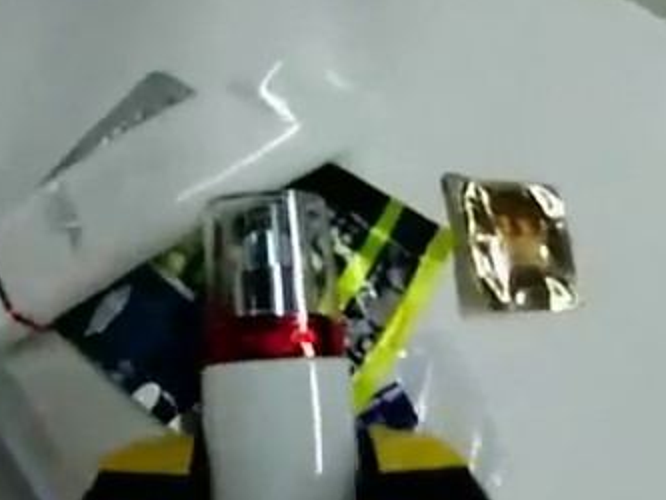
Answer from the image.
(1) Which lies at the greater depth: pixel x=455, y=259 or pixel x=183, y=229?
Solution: pixel x=455, y=259
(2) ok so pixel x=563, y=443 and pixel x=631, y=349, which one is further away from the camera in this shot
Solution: pixel x=631, y=349
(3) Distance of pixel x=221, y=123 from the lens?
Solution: 13.7 cm
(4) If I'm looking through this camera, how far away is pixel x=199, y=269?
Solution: 14.3 cm
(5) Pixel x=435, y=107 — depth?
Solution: 19.9 cm
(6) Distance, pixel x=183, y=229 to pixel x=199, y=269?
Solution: 1.9 cm
